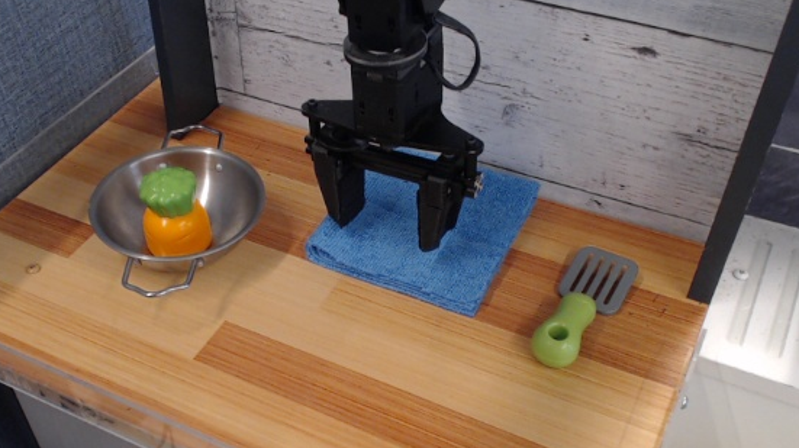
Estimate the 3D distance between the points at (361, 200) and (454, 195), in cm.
7.4
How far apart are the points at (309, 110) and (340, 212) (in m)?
0.059
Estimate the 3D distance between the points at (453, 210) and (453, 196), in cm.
2.6
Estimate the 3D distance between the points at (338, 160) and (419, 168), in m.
0.046
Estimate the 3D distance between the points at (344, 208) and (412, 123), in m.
0.072
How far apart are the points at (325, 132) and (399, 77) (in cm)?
6.7
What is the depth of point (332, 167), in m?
0.472
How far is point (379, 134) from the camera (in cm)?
44.4
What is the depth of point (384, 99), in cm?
42.9
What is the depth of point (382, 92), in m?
0.427
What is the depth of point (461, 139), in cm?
43.4
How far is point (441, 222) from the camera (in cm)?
45.5
